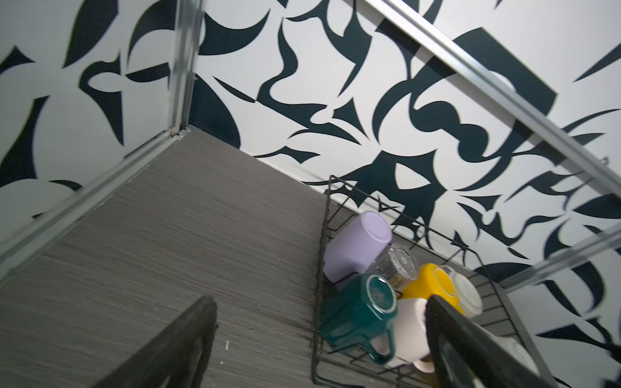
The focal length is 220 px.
In the plane at right angles to the fingers, the tool must move to align with the dark green glazed mug located at <359, 311> by 55 millimeters to the right and 176 millimeters down.
Per the wrist feed, pointing the jaws at the cream mug located at <408, 325> needs a move down.
I need to move sideways to line up with the cream mug located at <408, 325>, and the move is 132 millimeters to the right.
The estimated depth of the dark green glazed mug located at <359, 311> from the camera is 282 millimeters.
The cream mug located at <408, 325> is at a depth of 312 millimeters.
